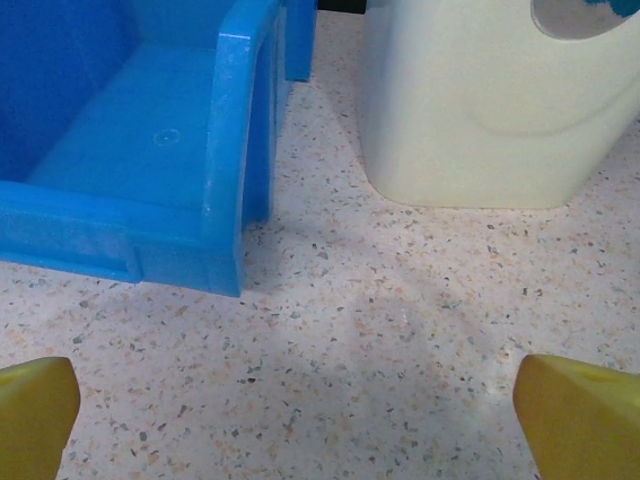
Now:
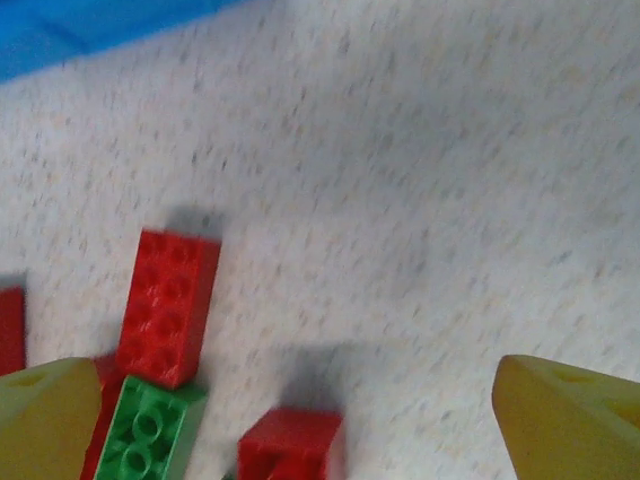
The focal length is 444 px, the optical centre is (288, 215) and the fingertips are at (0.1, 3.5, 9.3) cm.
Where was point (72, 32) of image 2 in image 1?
out of view
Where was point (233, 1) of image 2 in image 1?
[158, 278]
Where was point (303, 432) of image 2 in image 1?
out of view
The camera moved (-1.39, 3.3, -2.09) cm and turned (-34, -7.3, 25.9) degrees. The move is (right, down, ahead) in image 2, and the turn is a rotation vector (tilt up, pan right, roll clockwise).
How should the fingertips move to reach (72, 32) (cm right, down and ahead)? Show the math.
In image 1: out of view, so can't triangulate
Estimated depth: about 19.8 cm
Right of the camera: about -9.7 cm
Down from the camera: about -8.3 cm
From the fingertips = (right, down, depth) - fingertips = (-9.7, -8.3, 19.8) - (0.1, 3.5, 9.3) = (-9.8, -11.8, 10.5) cm
If I closed now, would that point be between the fingertips? no
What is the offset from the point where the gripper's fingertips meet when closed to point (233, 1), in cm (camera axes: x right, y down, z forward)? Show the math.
In image 1: (158, 278)
Lens distortion: small
Corrected for the turn = (158, 278) rotated by (34, 7.3, -25.9) degrees = (191, 54)
Parallax in y = 54 - 1 = 53 px
Pixels from centre = 54 - 215 = -161 px
Depth = (focal length * move down - pixels from centre * move ahead) / parallax = (444 * 3.3 - (-161) * (-2.09)) / 53 = (1465.2 - 336.49) / 53 = 1128.71 / 53 = 21.3 cm
Right of the camera = (x - centre x) * depth / focal length = (233 - 288) * 21.3 / 444 = -2.6 cm
Down from the camera = (y - centre y) * depth / focal length = (1 - 215) * 21.3 / 444 = -10.3 cm
From the fingertips = (right, down, depth) - fingertips = (-2.6, -10.3, 21.3) - (0.1, 3.5, 9.3) = (-2.7, -13.8, 12.0) cm
If I closed now, would that point be between the fingertips? no
